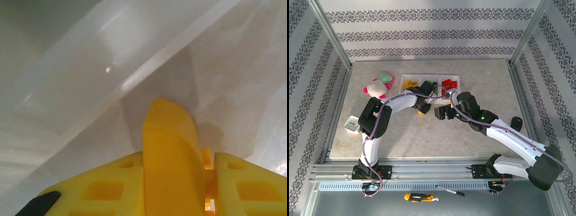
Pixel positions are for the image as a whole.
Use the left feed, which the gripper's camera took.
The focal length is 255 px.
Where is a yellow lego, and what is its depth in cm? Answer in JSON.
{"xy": [170, 149], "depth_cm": 7.7}
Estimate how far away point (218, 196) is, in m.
0.071
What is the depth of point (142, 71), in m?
0.065
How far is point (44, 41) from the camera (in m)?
0.107
